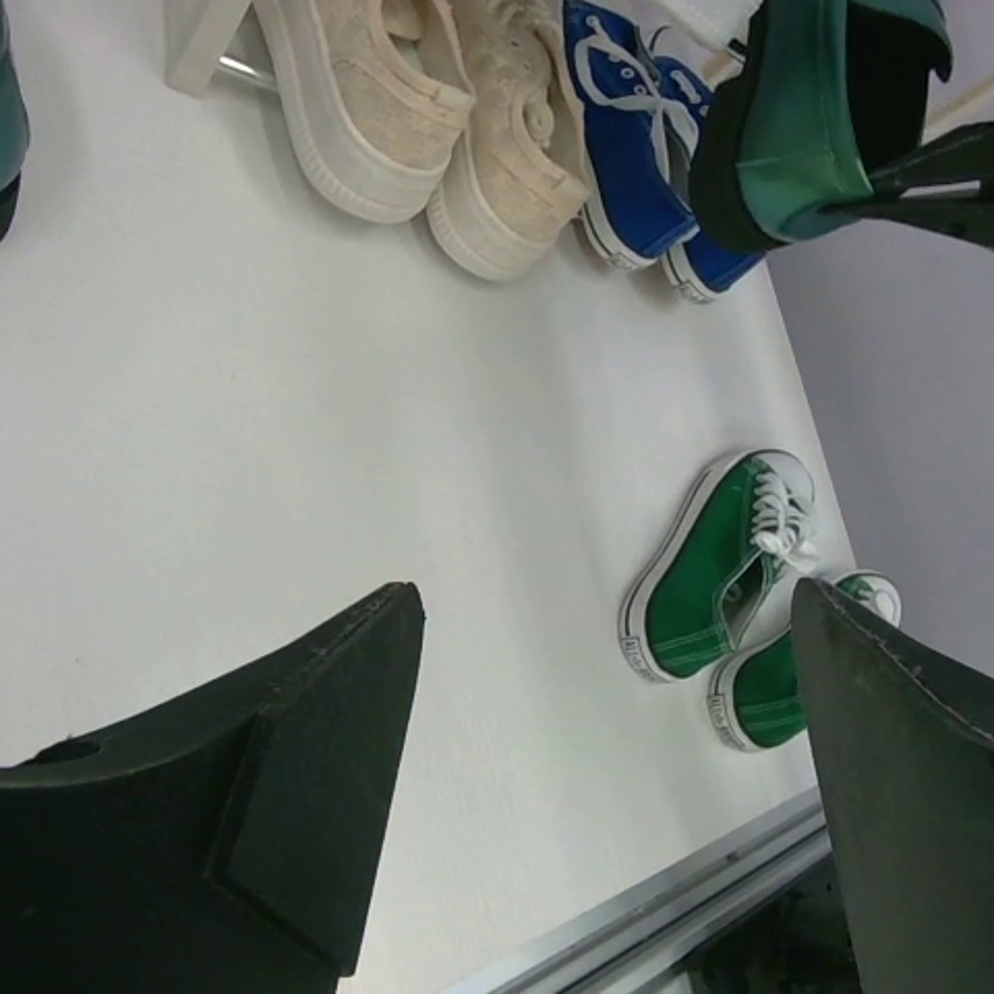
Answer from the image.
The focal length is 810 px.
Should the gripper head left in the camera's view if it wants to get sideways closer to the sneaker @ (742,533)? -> no
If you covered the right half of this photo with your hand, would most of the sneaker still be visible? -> no
